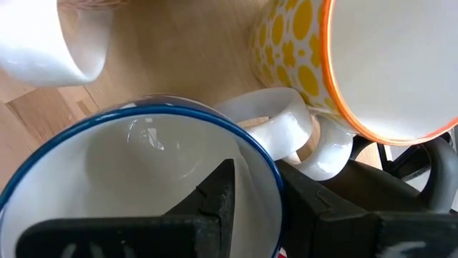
[request] Follow the gripper's pointing line: does it get within 40 mm of the mug at 390,107?
[A] Yes
[B] No
[reply] [B]
[request] Figure out the three-component gripper-frame offset to the white handle at 46,64.
[A] left by 61 mm, up by 51 mm and back by 32 mm
[B] right by 61 mm, down by 51 mm and back by 32 mm
[C] left by 61 mm, down by 51 mm and back by 32 mm
[D] right by 61 mm, up by 51 mm and back by 32 mm
[reply] [A]
[request] Distance the end effector must still advance to come level with the mug at 390,107, in millimetres?
[reply] 6 mm
